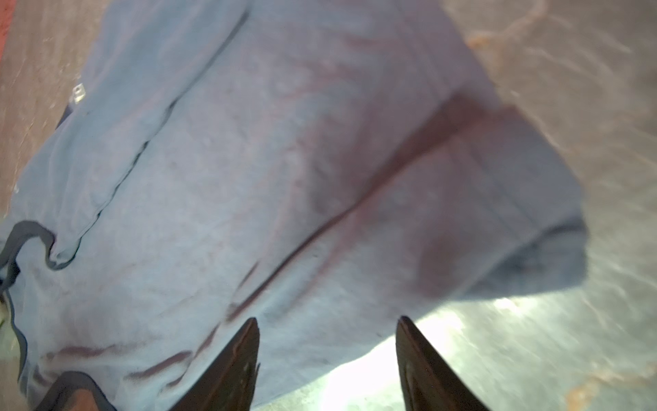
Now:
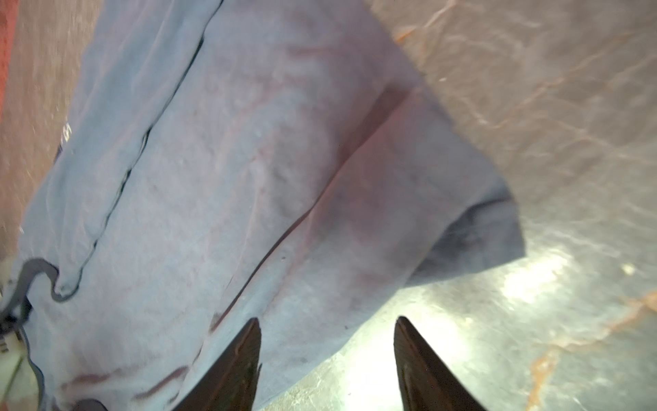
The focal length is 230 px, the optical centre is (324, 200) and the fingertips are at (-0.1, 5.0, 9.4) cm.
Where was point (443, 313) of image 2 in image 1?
[481, 332]
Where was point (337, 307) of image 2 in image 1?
[371, 313]
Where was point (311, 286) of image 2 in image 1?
[344, 288]
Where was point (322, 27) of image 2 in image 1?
[388, 20]
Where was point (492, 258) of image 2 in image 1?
[548, 285]
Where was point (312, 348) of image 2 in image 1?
[336, 350]
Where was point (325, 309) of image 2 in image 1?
[357, 314]
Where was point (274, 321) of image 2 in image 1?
[298, 319]
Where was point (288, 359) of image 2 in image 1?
[308, 358]
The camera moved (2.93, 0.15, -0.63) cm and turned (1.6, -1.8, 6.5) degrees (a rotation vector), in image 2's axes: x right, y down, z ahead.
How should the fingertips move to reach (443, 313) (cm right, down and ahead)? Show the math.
In image 1: (481, 332)
Lens distortion: small
Corrected for the turn = (481, 332) rotated by (-1.6, 1.8, -6.5) degrees = (509, 324)
Parallax in x = 509 − 443 = 66 px
Pixels from centre = 509 − 324 = 185 px
Depth = (focal length × move right − pixels from centre × move ahead) ÷ parallax = (230 × 2.93 − 185 × (-0.63)) ÷ 66 = (673.9 − (-116.55)) ÷ 66 = 790.45 ÷ 66 = 12.0 cm
Right of the camera ≈ 6.3 cm
Down from the camera ≈ 5.5 cm
From the fingertips = (right, down, depth) − fingertips = (6.3, 5.5, 12.0) − (-0.1, 5.0, 9.4) = (6.4, 0.5, 2.6) cm
Between the fingers? no
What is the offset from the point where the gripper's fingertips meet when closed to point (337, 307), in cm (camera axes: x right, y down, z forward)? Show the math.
In image 1: (371, 313)
Lens distortion: small
Corrected for the turn = (371, 313) rotated by (-1.6, 1.8, -6.5) degrees = (392, 315)
Parallax in x = 392 − 337 = 55 px
Pixels from centre = 392 − 324 = 68 px
Depth = (focal length × move right − pixels from centre × move ahead) ÷ parallax = (230 × 2.93 − 68 × (-0.63)) ÷ 55 = (673.9 − (-42.84)) ÷ 55 = 716.74 ÷ 55 = 13.0 cm
Right of the camera ≈ 0.7 cm
Down from the camera ≈ 5.6 cm
From the fingertips = (right, down, depth) − fingertips = (0.7, 5.6, 13.0) − (-0.1, 5.0, 9.4) = (0.8, 0.6, 3.6) cm
Between the fingers? no
